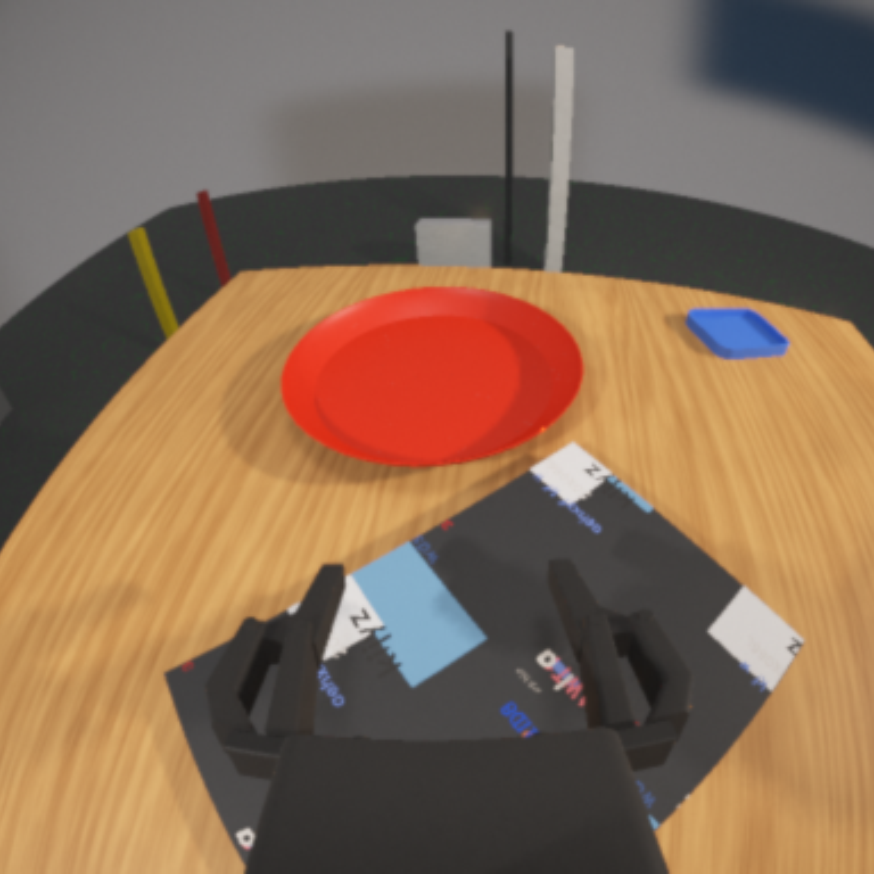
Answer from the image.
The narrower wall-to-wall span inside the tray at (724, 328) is 6.2 cm.
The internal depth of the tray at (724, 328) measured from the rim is 0.8 cm.
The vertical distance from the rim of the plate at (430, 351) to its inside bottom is 1.9 cm.
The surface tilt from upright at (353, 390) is 90°.
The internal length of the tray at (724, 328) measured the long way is 8.8 cm.
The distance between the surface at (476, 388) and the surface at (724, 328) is 25.7 cm.
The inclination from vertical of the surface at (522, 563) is 90°.
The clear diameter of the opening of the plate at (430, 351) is 20.5 cm.
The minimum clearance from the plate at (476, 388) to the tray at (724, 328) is 13.8 cm.
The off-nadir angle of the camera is 46°.
